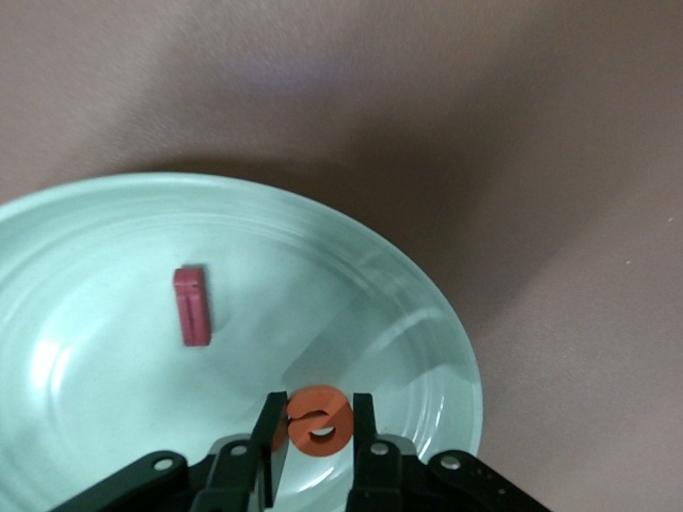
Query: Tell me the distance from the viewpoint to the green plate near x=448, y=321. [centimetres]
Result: 13.2 cm.
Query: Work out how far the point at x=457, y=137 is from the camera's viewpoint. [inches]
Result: 5.3 in.
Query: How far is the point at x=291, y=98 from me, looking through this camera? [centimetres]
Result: 12.5 cm.
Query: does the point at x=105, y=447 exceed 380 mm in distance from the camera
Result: No.
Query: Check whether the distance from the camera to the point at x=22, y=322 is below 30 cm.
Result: Yes.
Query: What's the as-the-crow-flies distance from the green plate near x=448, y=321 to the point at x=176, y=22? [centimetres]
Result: 11.9 cm.
